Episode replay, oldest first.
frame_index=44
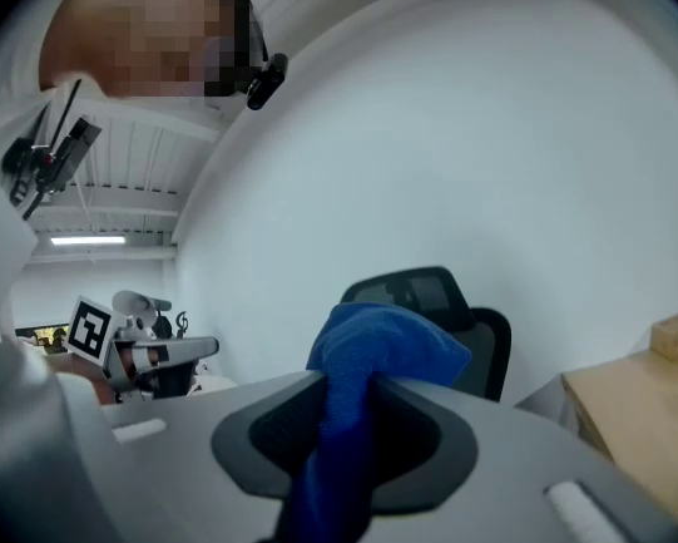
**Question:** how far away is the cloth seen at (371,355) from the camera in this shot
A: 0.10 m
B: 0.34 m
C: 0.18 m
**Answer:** A

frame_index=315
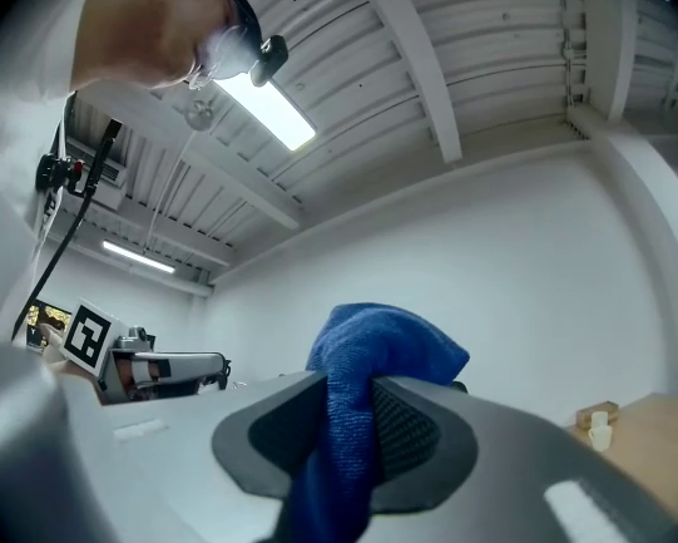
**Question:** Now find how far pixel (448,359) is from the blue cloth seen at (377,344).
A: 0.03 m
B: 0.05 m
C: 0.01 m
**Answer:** B

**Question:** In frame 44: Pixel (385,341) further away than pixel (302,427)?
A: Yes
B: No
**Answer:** A

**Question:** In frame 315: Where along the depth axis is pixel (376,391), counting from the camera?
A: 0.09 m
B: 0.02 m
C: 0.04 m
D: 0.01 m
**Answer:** A

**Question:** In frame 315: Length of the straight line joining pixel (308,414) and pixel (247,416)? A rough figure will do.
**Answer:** 0.04 m

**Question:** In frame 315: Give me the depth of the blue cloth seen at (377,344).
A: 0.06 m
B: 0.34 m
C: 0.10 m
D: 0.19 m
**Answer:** C

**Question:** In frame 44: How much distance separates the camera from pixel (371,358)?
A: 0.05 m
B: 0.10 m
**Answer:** B

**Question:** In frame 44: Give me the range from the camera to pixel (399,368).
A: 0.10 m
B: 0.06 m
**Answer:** A

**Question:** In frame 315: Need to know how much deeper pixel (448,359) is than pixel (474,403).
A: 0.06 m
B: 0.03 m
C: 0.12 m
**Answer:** A

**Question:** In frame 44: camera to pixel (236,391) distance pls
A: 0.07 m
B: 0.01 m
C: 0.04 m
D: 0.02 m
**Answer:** A

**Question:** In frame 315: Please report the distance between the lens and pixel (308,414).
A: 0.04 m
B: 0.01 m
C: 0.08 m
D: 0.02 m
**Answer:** C

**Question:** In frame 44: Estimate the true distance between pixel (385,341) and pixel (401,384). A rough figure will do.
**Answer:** 0.03 m

